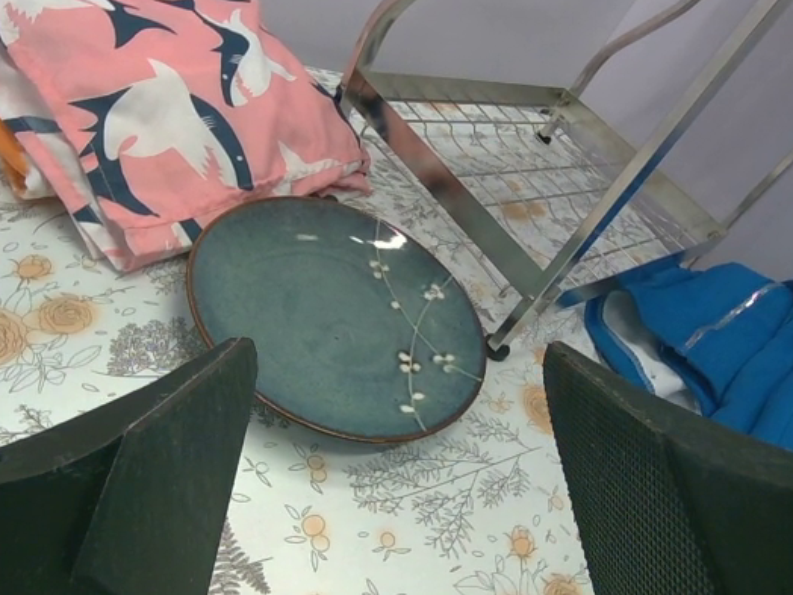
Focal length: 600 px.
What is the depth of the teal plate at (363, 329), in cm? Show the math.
Real span ≈ 20.5 cm
Opposite edges: (230, 211), (446, 426)
Span in the image = √((446 - 230)² + (426 - 211)²) = 305 px
Depth = focal length · real span / span in the image = 600 · 20.5 / 305 = 40.3 cm
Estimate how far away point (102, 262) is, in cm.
37.0
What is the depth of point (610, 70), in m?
0.870
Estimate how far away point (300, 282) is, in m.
0.420
